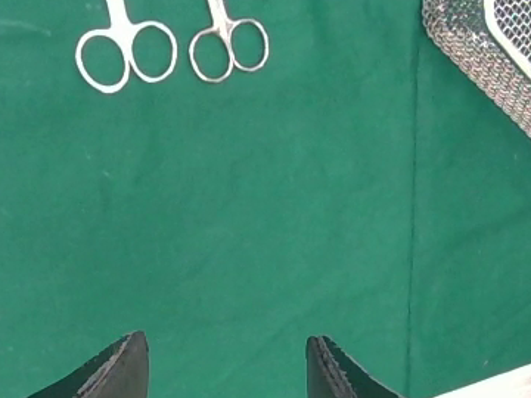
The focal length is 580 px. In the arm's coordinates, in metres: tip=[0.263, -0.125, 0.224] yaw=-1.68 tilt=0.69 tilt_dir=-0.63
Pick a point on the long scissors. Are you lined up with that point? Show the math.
Long scissors: pixel (123, 30)
Where the gripper would land, going straight down: (106, 210)
Error right in the picture ≈ 0.014 m
Error up in the picture ≈ 0.097 m
Picture right, in the arm's axes = (cos(yaw), sin(yaw)) = (cos(-1.68), sin(-1.68)) = (-0.109, -0.994)
Picture up, in the arm's axes = (-sin(yaw), cos(yaw)) = (0.994, -0.109)
Move = error right × picture right + error up × picture up = 0.014 × (-0.109, -0.994) + 0.097 × (0.994, -0.109) = (0.095, -0.024) m
New position = tip + move = (0.263, -0.125) + (0.095, -0.024) = (0.358, -0.149) m
Distance to move = √(0.095² + (-0.024)²) = 0.098 m
Lined up (within 0.02 m)? 0.098 ≥ 0.02, so no
